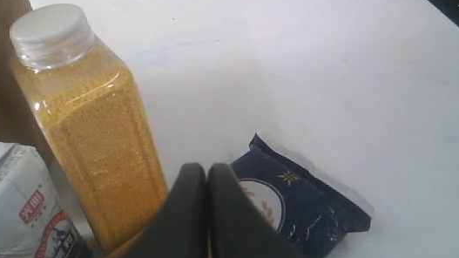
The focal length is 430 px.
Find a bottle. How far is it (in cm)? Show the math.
Pixel: (90, 118)
Endpoints: (48, 143), (139, 96)
Size in pixels = √((139 − 48)² + (143 − 96)²) = 102 px
Actual size ≈ 5.3 cm
Distance from the camera = focal length × actual size / size in pixels = 430 × 5.3 / 102 = 22.3 cm
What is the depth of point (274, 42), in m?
0.460
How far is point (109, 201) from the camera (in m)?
0.254
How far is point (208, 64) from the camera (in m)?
0.444
